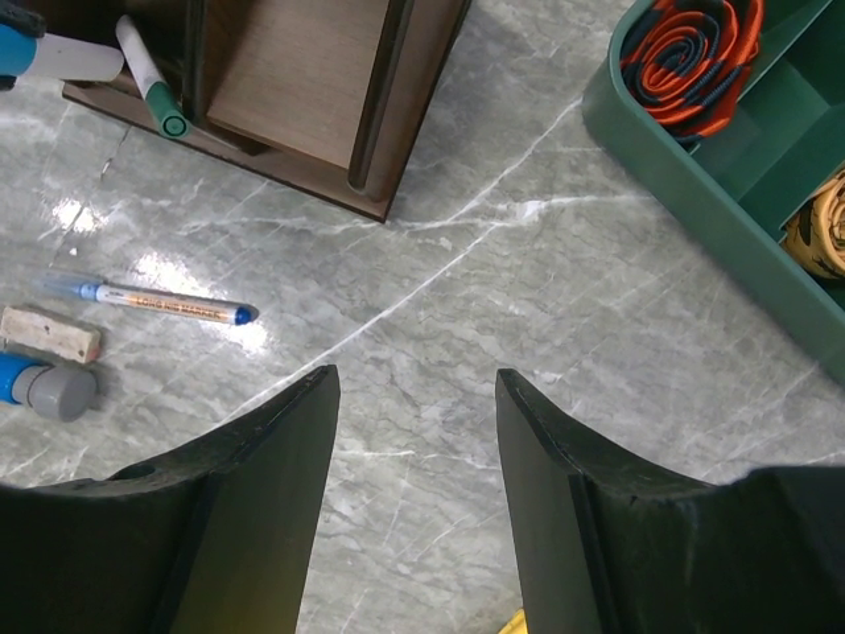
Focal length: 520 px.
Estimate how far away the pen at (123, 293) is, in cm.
32.3
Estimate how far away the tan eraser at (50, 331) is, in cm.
30.7
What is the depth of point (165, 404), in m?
0.33
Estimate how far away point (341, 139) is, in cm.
22.5
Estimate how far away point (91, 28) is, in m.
0.27
